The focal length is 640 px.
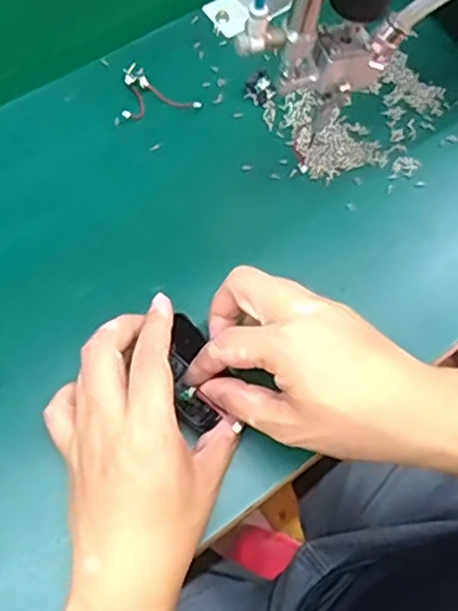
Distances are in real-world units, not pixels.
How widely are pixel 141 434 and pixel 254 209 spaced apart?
0.709 feet

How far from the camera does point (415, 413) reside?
1.156 feet

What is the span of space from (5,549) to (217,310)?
19.4 centimetres

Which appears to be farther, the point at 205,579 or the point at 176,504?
the point at 205,579

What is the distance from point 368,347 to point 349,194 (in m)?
0.170

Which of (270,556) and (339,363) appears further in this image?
(270,556)

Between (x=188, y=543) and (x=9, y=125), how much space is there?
33.7cm

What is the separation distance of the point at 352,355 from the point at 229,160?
8.05 inches

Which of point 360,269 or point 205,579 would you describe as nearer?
point 360,269

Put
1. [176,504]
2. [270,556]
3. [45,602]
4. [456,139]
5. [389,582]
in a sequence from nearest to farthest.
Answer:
[176,504], [45,602], [389,582], [456,139], [270,556]

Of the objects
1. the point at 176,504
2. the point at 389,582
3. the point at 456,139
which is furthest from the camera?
the point at 456,139

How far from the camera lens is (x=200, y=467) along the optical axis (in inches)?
14.92

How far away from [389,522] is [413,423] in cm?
24.0

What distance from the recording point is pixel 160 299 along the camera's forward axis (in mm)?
397

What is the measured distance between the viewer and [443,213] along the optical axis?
19.57 inches

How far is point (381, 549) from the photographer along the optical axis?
53.4 cm

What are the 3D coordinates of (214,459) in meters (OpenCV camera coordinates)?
(-0.009, 0.092, 0.386)

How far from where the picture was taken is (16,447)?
1.353 feet

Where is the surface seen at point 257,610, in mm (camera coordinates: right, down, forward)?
(23, 250, 536)

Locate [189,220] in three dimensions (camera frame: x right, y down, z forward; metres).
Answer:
(-0.030, -0.065, 0.489)

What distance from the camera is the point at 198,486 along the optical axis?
1.195ft

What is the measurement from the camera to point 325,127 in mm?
511

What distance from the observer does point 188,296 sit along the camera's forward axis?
487mm
